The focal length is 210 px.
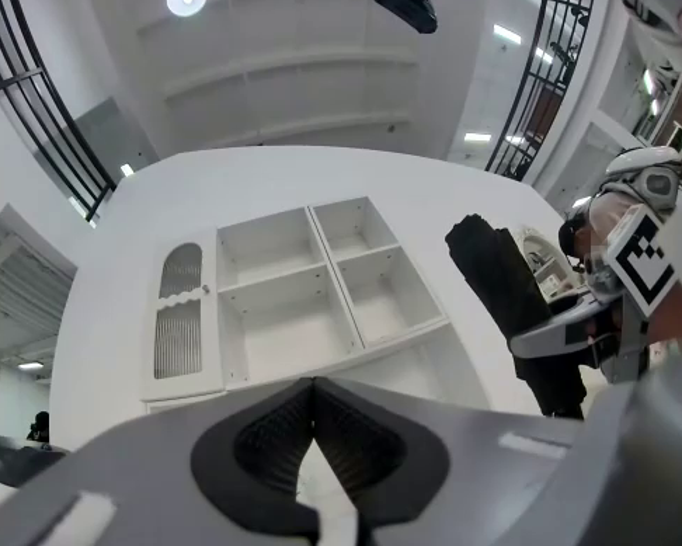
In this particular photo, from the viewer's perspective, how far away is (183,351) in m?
0.504

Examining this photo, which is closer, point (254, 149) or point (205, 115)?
point (254, 149)

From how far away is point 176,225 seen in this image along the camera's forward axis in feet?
3.673

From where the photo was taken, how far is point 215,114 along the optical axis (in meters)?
3.238

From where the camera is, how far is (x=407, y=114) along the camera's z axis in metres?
4.496

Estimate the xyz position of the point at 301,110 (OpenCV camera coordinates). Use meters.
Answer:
(-0.768, -3.512, 3.848)

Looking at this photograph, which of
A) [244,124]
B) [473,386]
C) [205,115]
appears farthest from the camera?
[244,124]

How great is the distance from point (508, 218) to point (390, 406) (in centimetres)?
175.6

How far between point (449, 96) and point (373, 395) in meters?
6.448

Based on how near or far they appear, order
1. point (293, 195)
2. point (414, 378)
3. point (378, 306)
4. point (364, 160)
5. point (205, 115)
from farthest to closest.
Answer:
point (205, 115)
point (364, 160)
point (293, 195)
point (378, 306)
point (414, 378)

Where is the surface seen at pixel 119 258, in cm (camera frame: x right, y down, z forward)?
(-145.0, -10.1, 96.4)

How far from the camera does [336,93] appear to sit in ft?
12.354

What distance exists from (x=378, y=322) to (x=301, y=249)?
20.11 inches

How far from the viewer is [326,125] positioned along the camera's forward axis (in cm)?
420.3

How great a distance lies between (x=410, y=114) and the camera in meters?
4.381

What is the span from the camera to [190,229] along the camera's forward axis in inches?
43.37

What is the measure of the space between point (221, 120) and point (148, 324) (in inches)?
186.25

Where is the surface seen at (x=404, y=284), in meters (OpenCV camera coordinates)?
(0.250, 0.043, 0.822)

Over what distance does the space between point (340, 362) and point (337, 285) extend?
0.237 metres

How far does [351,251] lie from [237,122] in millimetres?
4509

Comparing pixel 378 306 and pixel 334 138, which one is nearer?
pixel 378 306

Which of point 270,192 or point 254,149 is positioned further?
point 254,149

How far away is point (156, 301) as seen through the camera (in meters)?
0.582
